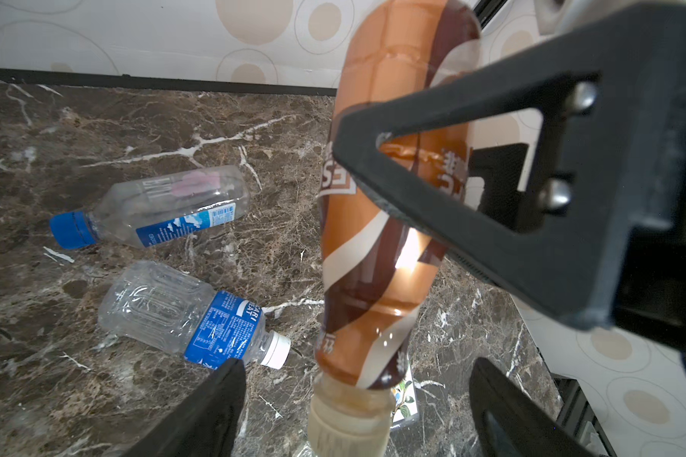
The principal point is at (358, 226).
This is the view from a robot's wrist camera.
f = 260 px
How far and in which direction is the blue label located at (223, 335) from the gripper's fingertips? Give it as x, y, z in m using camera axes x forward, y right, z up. 0.134, -0.118, -0.038
